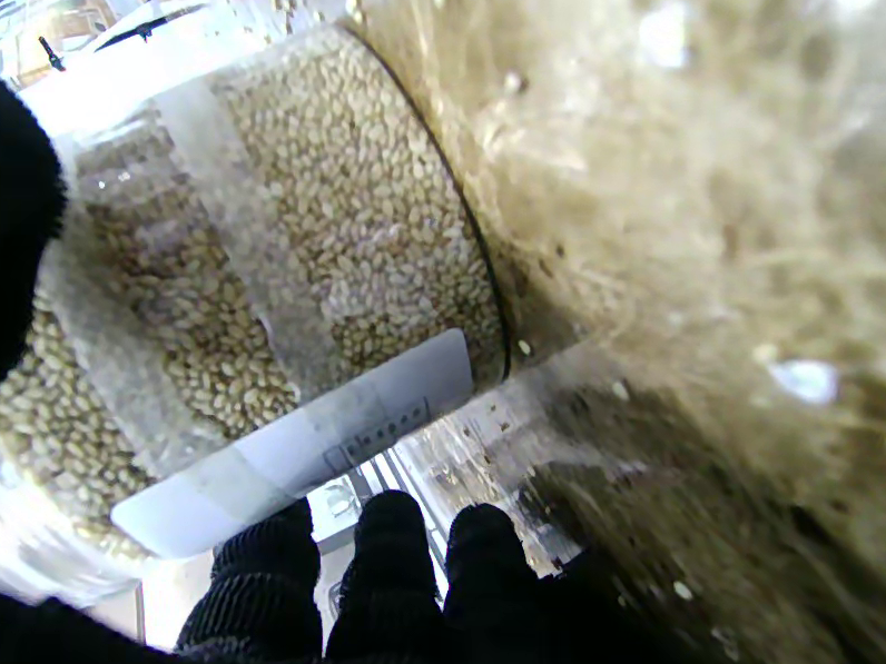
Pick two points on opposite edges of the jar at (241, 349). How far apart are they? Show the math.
Real size ≈ 6.6 cm
Endpoints: (125, 116), (311, 488)
Size in the image = √((311 - 125)² + (488 - 116)²) = 416 px
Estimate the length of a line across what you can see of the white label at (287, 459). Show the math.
Real size ≈ 5.9 cm
Endpoints: (136, 540), (469, 364)
Size in the image = √((469 - 136)² + (540 - 364)²) = 377 px
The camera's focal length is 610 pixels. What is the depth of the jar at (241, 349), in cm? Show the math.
Distance = focal length · real size / size in the image = 610 · 6.6 / 416 = 9.7 cm
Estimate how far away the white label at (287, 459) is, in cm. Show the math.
Distance = focal length · real size / size in the image = 610 · 5.9 / 377 = 9.5 cm
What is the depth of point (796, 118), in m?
0.039
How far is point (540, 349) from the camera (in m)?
0.099
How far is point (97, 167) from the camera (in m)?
0.086
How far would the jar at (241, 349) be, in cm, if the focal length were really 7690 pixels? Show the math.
Distance = focal length · real size / size in the image = 7690 · 6.6 / 416 = 122.0 cm
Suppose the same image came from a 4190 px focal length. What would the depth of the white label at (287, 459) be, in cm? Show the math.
Distance = focal length · real size / size in the image = 4190 · 5.9 / 377 = 65.6 cm
